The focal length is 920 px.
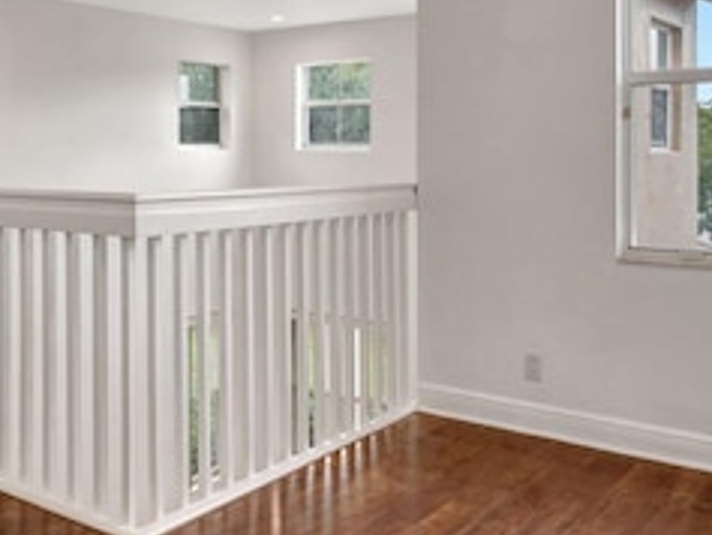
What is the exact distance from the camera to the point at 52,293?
9.50 ft

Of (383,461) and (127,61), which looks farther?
(127,61)

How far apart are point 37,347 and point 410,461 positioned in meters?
1.44

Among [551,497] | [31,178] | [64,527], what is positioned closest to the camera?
[64,527]

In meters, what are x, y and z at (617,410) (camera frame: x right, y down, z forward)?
(0.94, 0.52, 3.89)

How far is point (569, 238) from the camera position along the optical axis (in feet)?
12.8

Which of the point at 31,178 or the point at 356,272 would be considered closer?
the point at 356,272

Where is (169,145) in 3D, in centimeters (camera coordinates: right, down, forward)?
(-182, -118, 875)

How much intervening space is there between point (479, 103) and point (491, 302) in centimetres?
83

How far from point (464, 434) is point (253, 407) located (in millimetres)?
1067

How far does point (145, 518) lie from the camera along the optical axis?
2.81m

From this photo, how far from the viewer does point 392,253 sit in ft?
13.5

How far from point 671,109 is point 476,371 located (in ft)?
4.23

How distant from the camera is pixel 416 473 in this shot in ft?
11.5

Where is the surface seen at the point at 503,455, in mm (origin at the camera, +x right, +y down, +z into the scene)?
(512, 691, 3770)

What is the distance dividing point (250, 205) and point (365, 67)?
615cm

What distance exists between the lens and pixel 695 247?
379 cm

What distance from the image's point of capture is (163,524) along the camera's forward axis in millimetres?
2863

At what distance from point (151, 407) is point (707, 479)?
2015mm

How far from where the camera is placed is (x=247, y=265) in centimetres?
322

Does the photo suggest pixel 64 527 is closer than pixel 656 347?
Yes

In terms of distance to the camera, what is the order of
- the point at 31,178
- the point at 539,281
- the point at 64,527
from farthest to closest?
the point at 31,178
the point at 539,281
the point at 64,527

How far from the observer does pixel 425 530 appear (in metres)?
3.03
